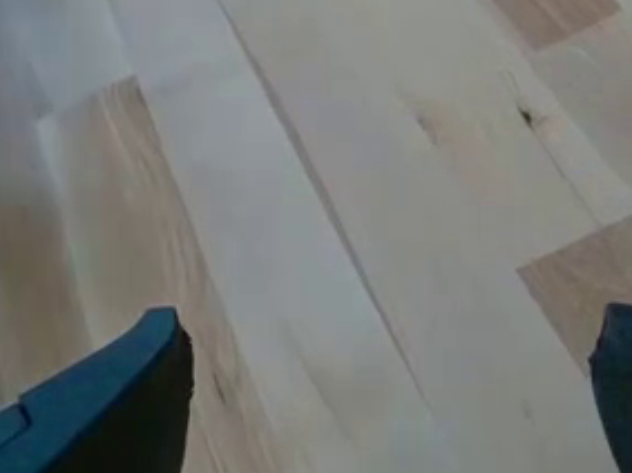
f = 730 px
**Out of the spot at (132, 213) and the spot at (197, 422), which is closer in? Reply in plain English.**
The spot at (197, 422) is closer to the camera.

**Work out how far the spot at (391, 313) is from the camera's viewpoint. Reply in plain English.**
Approximately 8.8 inches.

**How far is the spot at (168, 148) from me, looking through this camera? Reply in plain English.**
Looks like 10.7 inches.

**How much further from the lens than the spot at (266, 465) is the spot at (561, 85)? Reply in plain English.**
Close to 1.9 inches.

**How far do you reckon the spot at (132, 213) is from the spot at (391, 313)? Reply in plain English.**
Estimated: 4.0 inches.

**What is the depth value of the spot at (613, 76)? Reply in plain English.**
Roughly 9.9 inches.

